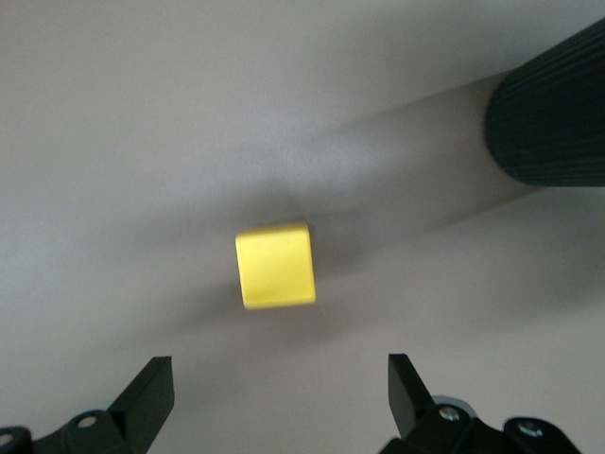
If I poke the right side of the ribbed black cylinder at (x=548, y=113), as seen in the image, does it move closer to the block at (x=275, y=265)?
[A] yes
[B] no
A
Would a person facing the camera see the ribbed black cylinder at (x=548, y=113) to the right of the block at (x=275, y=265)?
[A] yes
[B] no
B
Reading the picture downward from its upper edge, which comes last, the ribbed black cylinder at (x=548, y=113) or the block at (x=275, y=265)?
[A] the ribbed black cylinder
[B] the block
B
